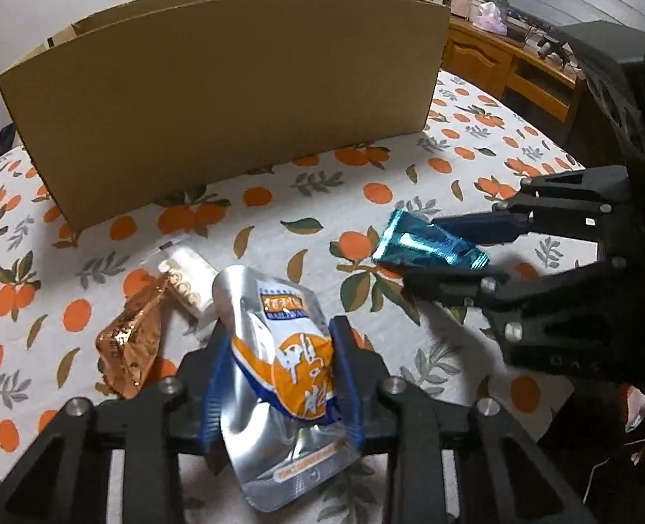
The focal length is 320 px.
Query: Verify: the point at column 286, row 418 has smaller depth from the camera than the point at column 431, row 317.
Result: Yep.
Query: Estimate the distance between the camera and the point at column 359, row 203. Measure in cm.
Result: 20.4
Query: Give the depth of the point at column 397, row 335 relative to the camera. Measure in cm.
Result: 15.0
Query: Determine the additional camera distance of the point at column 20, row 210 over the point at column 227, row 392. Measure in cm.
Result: 9.0
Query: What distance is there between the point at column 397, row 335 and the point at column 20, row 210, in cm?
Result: 30.7
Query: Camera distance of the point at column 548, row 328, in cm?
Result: 9.2
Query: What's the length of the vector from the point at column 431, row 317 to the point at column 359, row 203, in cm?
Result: 8.8
